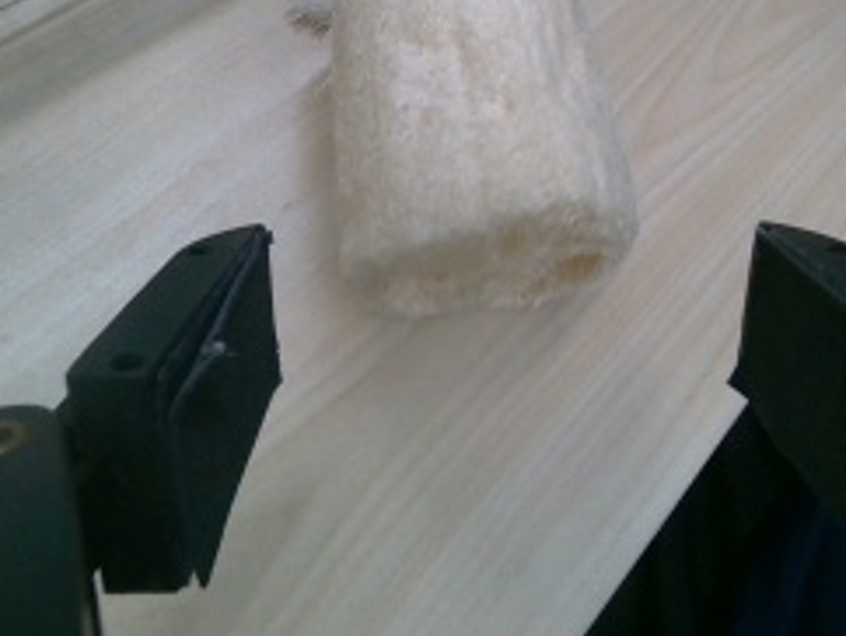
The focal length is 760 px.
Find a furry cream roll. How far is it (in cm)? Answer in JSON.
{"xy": [480, 159], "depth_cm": 14.2}
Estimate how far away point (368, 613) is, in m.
0.17
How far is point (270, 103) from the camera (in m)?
0.20
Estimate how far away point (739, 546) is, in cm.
26.7
